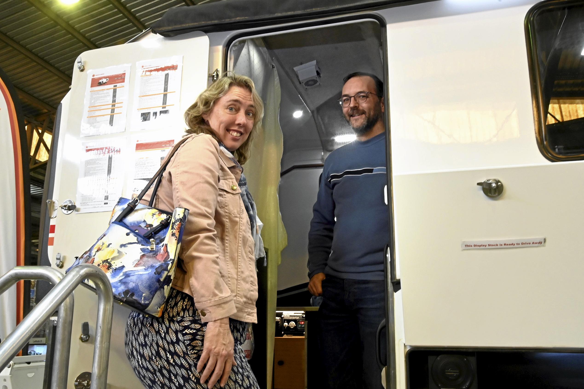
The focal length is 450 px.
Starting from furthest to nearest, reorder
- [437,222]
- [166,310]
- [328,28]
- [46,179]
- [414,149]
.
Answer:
[328,28]
[46,179]
[414,149]
[437,222]
[166,310]

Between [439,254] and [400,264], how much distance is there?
14 cm

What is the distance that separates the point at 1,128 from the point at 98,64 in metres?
0.71

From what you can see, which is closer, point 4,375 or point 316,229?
point 4,375

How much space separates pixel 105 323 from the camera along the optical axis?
131 cm

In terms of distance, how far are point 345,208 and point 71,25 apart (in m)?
4.84

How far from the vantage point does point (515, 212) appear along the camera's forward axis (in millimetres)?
1563

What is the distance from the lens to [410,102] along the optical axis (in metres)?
2.04

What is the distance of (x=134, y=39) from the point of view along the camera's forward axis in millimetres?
2615

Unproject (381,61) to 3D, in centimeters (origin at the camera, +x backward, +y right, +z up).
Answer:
(-365, 73, 108)

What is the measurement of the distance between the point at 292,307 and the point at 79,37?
4.77 meters

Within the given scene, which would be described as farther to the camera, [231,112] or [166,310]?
[231,112]

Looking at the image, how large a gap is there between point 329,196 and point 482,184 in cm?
168

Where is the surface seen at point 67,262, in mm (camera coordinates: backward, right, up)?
(-2322, -1163, -351)

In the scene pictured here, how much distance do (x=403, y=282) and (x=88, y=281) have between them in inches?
55.9

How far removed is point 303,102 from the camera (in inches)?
175

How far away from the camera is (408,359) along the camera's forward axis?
63.7 inches

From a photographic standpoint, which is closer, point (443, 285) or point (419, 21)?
point (443, 285)

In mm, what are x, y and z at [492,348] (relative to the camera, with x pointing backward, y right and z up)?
(-1535, 686, -527)

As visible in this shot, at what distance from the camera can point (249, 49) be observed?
2992 mm

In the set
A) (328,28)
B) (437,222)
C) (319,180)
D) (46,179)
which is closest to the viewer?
(437,222)

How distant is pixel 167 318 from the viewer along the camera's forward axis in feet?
4.41

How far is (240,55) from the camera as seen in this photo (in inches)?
111
